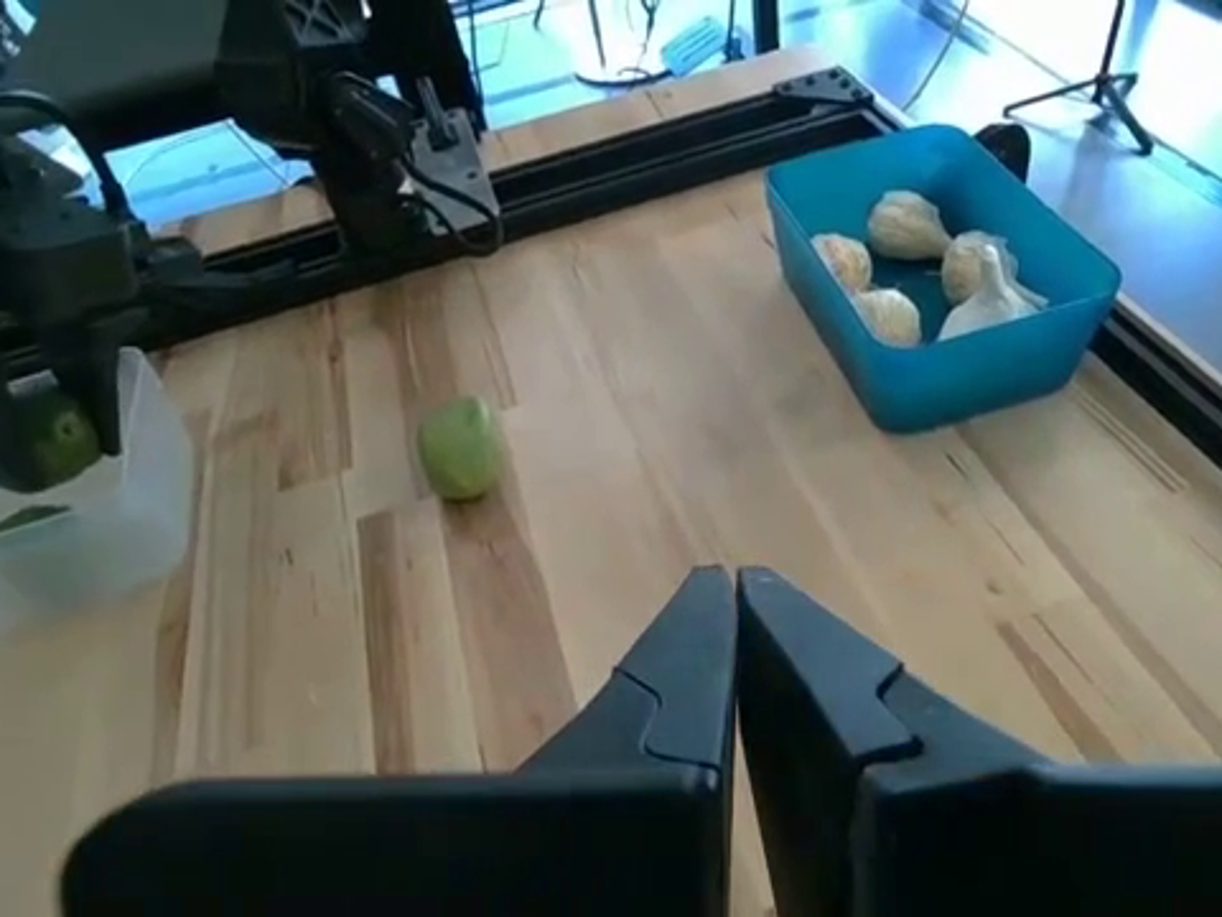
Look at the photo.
Operator: Estimate the distance between the camera and the blue basket at (x=948, y=380).
Options: 57.5cm | 39.7cm
Robot: 39.7cm
Operator: I'd like to know the width of the dull green oval fruit at (x=462, y=454).
Options: 4.1cm | 2.4cm
Robot: 4.1cm
Operator: Say the depth of the dull green oval fruit at (x=462, y=454).
Options: 42.0cm | 100.1cm | 64.9cm
Robot: 42.0cm
